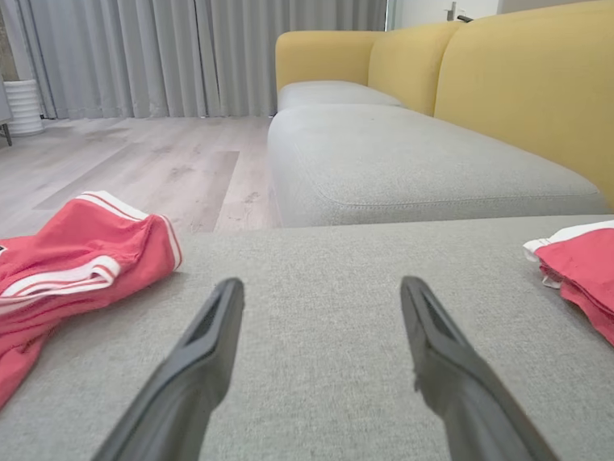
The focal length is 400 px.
How far is the spot at pixel column 117, row 148 from me, looking through this camera? Use a full sentence.
Answer:
Along the camera's viewing axis, the spot at pixel column 117, row 148 is 2463mm out.
How far is the spot at pixel column 354, row 41 from me, looking through this camera? Use a full sentence.
Answer:
Along the camera's viewing axis, the spot at pixel column 354, row 41 is 2706mm out.
How far is the spot at pixel column 204, row 362 from me, looking through this camera? Use a full sentence.
Answer:
Along the camera's viewing axis, the spot at pixel column 204, row 362 is 75mm out.
How far is the spot at pixel column 481, row 383 from me, looking through this camera? Use a full sentence.
Answer:
Along the camera's viewing axis, the spot at pixel column 481, row 383 is 70mm out.
How far is the spot at pixel column 545, row 267 from me, looking through this camera? Use a full sentence.
Answer:
Along the camera's viewing axis, the spot at pixel column 545, row 267 is 299mm out.
How far is the spot at pixel column 21, row 360 from me, looking through this camera? Use a full sentence.
Answer:
Along the camera's viewing axis, the spot at pixel column 21, row 360 is 229mm out.
